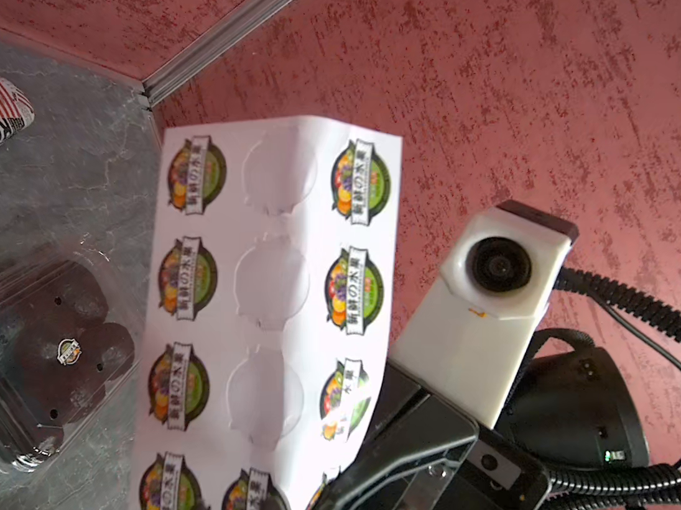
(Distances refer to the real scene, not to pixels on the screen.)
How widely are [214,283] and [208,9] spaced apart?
72.3cm

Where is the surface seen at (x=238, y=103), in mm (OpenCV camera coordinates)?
(-191, -261, 767)

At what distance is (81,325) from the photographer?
0.385 meters

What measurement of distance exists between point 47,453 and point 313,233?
0.330m

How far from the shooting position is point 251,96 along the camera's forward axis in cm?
76.0

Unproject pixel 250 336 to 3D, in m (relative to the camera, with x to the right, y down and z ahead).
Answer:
(-0.022, 0.018, 0.098)

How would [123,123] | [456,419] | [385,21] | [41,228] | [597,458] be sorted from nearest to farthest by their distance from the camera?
[456,419], [597,458], [41,228], [123,123], [385,21]

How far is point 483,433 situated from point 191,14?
71.6cm

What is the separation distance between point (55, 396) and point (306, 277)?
13.03 inches

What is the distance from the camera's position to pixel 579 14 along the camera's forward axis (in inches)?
25.74

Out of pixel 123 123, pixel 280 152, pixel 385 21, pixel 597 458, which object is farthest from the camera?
pixel 385 21

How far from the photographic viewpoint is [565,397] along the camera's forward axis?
0.241 m

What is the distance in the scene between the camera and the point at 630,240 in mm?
666

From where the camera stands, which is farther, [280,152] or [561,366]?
[561,366]

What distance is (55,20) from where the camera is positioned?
20.43 inches

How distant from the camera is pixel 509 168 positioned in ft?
2.254

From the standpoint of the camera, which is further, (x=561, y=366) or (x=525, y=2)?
(x=525, y=2)

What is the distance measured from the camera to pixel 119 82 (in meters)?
0.662

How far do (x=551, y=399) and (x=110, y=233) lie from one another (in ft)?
1.715

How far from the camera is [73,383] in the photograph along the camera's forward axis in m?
0.327

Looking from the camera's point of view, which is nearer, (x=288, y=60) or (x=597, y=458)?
(x=597, y=458)

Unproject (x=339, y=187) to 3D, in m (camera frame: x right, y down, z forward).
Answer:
(-0.001, -0.014, 0.097)

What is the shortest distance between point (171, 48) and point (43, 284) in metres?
0.534
